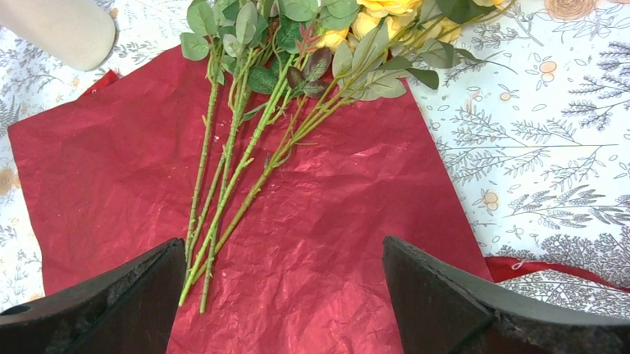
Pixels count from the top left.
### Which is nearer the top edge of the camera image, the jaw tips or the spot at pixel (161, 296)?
the jaw tips

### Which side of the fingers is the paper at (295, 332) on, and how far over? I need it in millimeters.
right: 11 millimeters

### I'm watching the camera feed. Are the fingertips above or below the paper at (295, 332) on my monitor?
above

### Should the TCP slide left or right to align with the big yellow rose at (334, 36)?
right

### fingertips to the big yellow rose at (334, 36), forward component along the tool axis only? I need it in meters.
0.281 meters

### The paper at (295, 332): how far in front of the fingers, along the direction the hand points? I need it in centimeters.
4.7 centimeters

